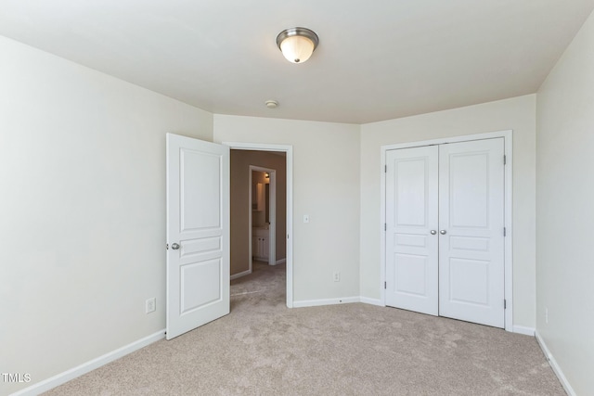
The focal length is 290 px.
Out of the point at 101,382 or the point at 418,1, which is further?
the point at 101,382

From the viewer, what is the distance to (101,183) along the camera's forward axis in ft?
7.67

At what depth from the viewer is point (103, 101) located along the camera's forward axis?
234cm

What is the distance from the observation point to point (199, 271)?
9.92 ft

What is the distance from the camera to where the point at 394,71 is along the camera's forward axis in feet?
7.54

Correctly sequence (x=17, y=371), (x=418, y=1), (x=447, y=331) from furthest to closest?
(x=447, y=331), (x=17, y=371), (x=418, y=1)

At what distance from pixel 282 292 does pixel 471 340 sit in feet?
7.71

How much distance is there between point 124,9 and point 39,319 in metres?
2.09

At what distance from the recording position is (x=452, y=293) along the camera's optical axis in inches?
127

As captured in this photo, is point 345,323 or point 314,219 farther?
point 314,219

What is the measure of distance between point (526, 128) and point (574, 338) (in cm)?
195

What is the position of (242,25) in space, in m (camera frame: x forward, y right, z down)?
(1.70, -0.32, -1.02)

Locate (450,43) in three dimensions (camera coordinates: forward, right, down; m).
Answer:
(1.88, 1.01, -1.02)

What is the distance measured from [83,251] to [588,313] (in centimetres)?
341

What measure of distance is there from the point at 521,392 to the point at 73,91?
388cm

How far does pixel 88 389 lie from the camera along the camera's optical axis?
6.62 ft

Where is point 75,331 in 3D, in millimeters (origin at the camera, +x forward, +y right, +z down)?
(2172, -1678, 1013)

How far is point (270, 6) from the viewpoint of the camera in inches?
60.0

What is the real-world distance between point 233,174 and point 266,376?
345 centimetres

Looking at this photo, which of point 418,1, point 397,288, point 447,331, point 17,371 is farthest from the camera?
point 397,288

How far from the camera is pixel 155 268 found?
109 inches

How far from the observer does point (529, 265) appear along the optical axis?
2.83 metres

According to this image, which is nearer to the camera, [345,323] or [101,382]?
[101,382]
